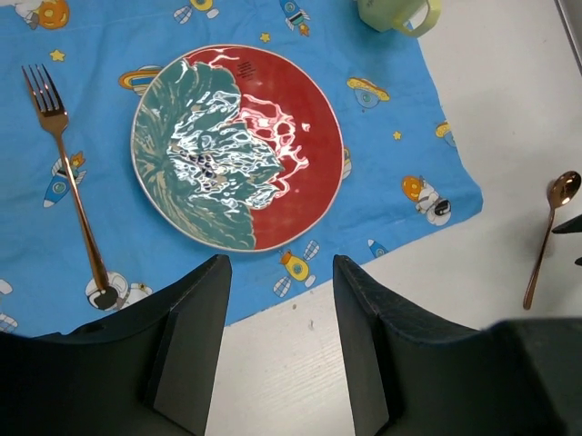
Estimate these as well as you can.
(1) Tell the distance of the fingers tips to the plate at column 237, row 149. [mm]
Solution: Around 246 mm to the plate at column 237, row 149.
(2) What's the lateral misalignment of the pale yellow-green mug at column 385, row 15 relative to the jaws (mm)?
Solution: That's 114 mm to the right.
(3) Tell me how far into the scene the copper fork at column 51, row 113 sits, measured from the camera. [mm]
Solution: That's 328 mm.
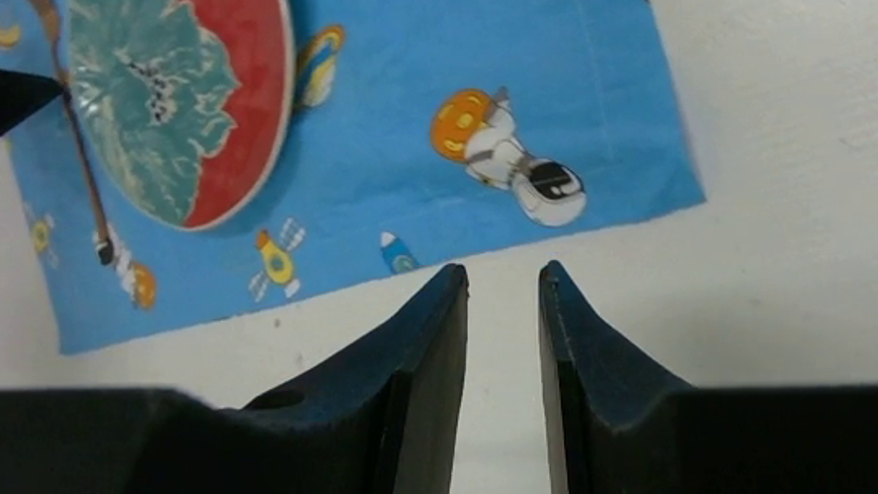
(4) Tell the distance of the fingers tips to the plate at column 182, row 59. [mm]
Solution: Around 337 mm to the plate at column 182, row 59.
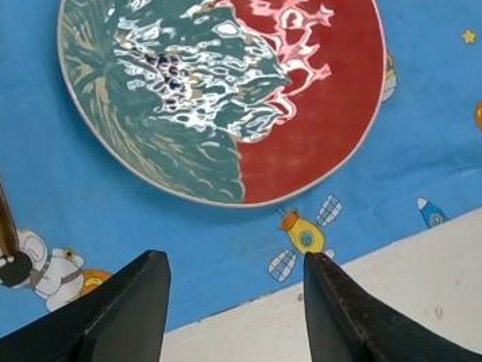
(5) Tell the distance of the fingers tips to the plate at column 220, row 42. [mm]
Solution: Around 239 mm to the plate at column 220, row 42.
